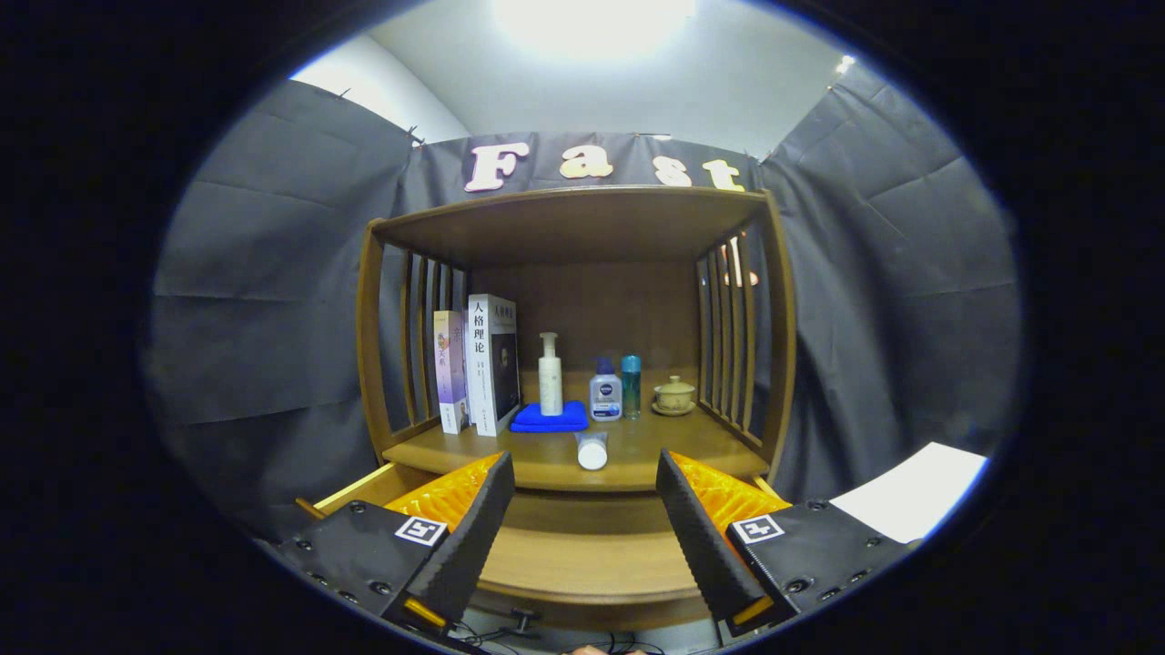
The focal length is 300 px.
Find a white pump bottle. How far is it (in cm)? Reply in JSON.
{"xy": [548, 362], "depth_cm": 55.1}
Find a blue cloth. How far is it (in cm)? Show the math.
Pixel: (528, 421)
Endpoints: (513, 418), (586, 416)
Size in pixels = √((586 - 513)² + (418 - 416)²) = 73 px
Actual size ≈ 12.9 cm
Distance from the camera = focal length · actual size / size in pixels = 300 · 12.9 / 73 = 53.0 cm
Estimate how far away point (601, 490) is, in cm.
30.5
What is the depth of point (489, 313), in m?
0.47
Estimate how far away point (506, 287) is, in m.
0.66
